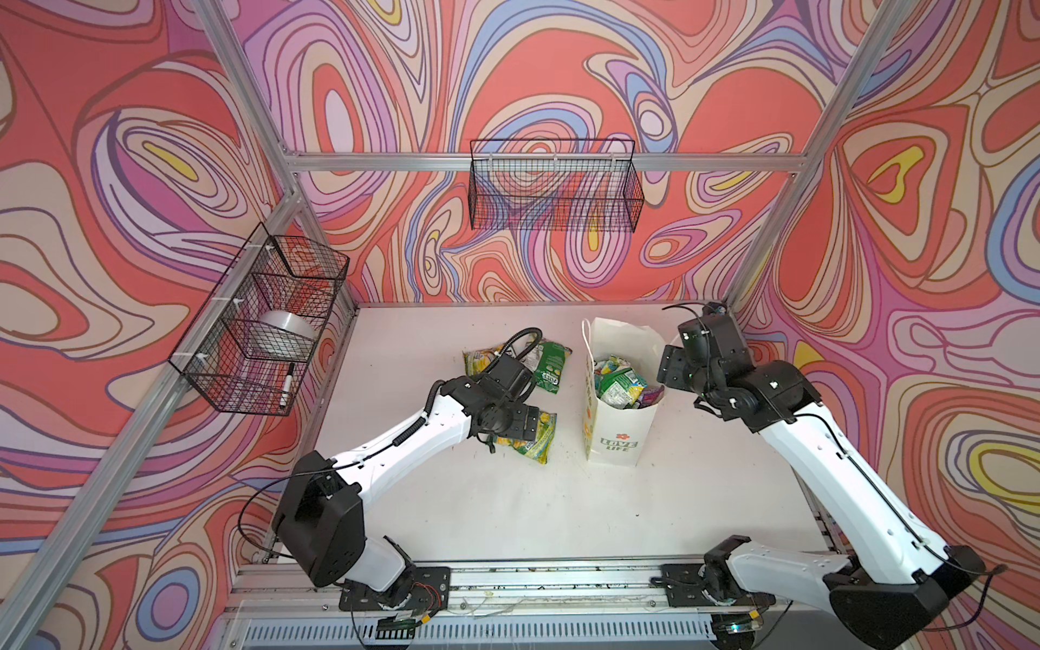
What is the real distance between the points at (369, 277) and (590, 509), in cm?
89.3
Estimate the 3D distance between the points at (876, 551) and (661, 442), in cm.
54.5
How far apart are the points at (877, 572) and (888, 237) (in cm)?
62.5
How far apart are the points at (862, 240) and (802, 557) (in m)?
0.628
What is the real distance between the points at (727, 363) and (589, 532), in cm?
49.3
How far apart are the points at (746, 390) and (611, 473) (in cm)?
49.3
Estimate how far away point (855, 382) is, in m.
0.799
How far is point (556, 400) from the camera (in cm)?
102.8
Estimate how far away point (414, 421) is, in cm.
51.9
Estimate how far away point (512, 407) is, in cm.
75.2
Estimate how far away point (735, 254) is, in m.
1.159
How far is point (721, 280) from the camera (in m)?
1.235
